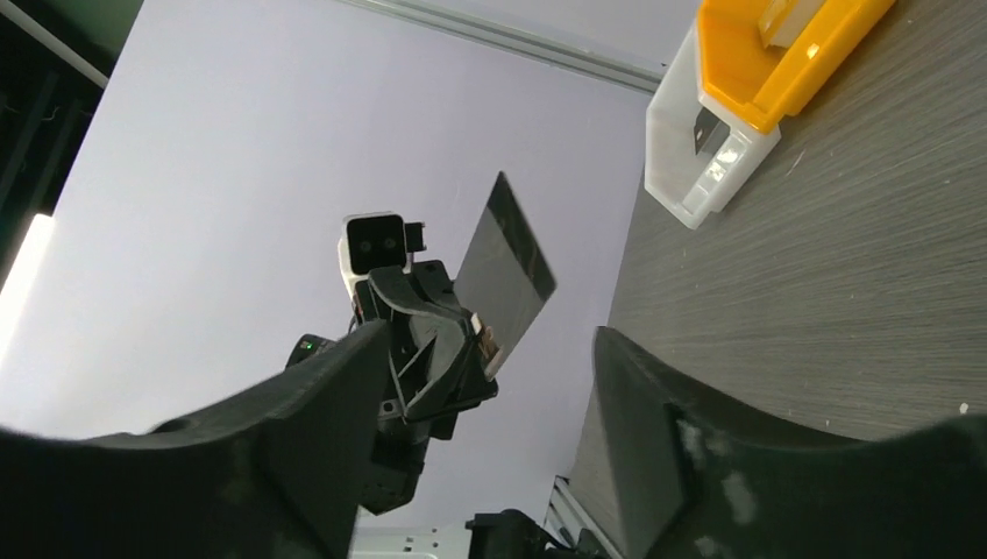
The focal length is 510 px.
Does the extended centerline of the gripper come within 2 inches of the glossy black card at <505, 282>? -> yep
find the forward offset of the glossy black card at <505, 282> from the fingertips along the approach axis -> roughly 4.3 centimeters
